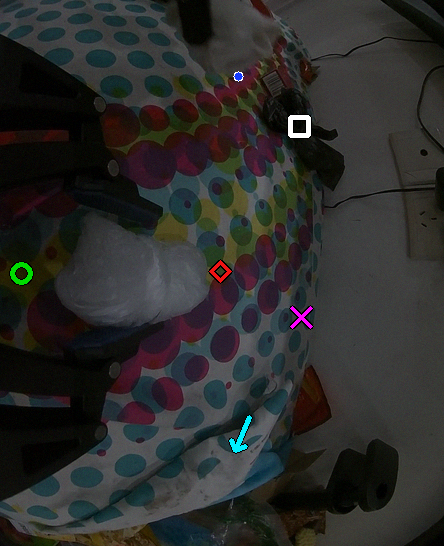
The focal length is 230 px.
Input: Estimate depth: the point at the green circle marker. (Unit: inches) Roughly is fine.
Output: 3 inches
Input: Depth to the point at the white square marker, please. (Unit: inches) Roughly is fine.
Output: 8 inches
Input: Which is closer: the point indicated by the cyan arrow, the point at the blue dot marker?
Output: The point indicated by the cyan arrow
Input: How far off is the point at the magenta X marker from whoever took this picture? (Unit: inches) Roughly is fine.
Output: 9 inches
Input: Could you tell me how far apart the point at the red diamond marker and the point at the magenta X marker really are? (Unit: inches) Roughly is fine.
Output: 5 inches
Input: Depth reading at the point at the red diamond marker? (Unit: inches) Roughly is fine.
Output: 6 inches
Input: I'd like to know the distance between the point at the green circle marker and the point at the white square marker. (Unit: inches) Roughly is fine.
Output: 11 inches
